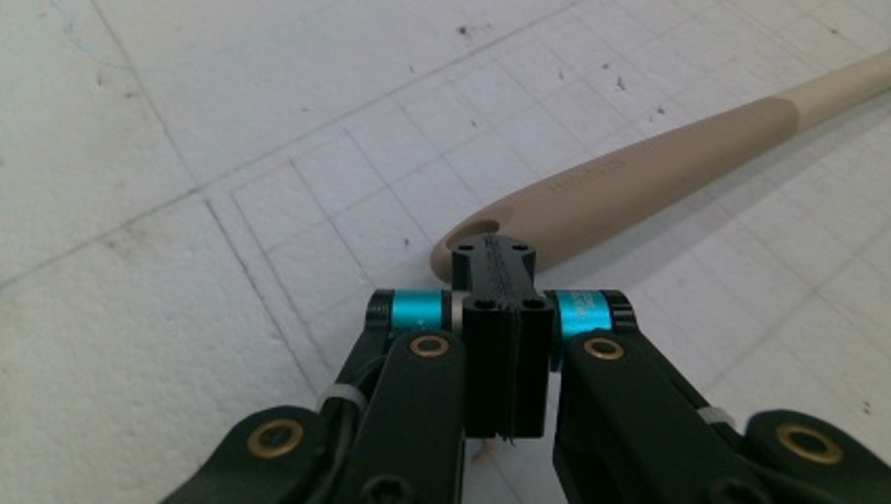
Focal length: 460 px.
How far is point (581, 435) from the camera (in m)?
0.068
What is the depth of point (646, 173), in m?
0.114
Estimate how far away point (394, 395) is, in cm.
5.8
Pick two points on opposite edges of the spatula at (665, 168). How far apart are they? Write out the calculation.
Actual span ≈ 1.9 cm
Opposite edges: (650, 138), (681, 198)
Span in the image = √((681 − 650)² + (198 − 138)²) = 68 px
